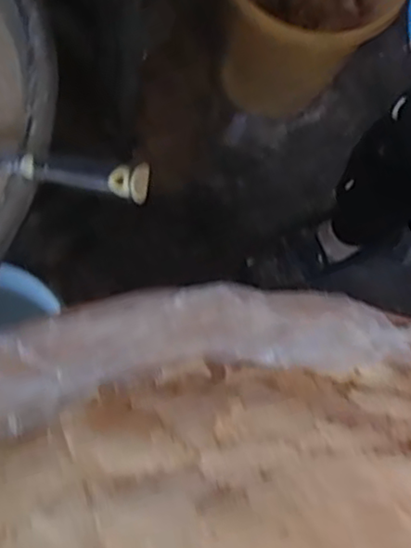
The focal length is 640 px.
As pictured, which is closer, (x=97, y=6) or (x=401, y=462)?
(x=401, y=462)

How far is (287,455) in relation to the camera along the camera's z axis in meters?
0.486

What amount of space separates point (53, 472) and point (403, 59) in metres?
0.868

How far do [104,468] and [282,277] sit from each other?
1.713 ft

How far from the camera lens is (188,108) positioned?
3.251 feet

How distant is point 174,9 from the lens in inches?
34.36

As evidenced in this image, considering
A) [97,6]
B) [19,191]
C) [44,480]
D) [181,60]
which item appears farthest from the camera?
[181,60]

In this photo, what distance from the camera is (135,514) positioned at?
462 mm

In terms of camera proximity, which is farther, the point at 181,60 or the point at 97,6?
the point at 181,60

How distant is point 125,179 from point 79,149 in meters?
0.487

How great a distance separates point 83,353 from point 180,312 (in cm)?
7.6

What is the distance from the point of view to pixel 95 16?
788 mm

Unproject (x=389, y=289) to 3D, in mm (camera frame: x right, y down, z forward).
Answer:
(275, 23, 994)

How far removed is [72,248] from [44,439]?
0.476m

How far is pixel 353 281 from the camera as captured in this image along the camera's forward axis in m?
0.978

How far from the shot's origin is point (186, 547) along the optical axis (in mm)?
464

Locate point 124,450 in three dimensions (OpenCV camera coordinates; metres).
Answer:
(-0.060, 0.129, 0.473)

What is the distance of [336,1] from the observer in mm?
904

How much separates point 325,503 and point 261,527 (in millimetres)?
50

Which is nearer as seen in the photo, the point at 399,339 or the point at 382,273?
the point at 399,339

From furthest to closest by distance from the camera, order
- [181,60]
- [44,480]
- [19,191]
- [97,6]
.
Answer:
1. [181,60]
2. [97,6]
3. [19,191]
4. [44,480]

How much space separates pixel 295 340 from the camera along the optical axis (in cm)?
49.8

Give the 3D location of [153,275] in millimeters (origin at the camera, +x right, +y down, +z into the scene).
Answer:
(-79, 3, 965)
